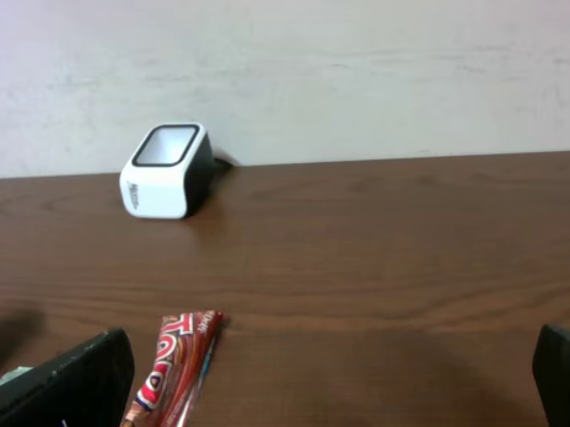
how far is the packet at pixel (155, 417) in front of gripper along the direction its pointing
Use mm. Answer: The axial distance from the jaws to the packet at pixel (155, 417) is 105 millimeters.
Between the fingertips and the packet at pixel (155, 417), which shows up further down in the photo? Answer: In the photo, the packet at pixel (155, 417) appears further down.
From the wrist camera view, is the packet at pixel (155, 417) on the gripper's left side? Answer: yes
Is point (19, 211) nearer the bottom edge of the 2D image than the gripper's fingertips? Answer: No.
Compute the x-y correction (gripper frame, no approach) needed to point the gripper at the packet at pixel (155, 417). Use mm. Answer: Aligning the claw with the packet at pixel (155, 417) in the end effector's frame takes 111 millimeters to the left and 150 millimeters down.
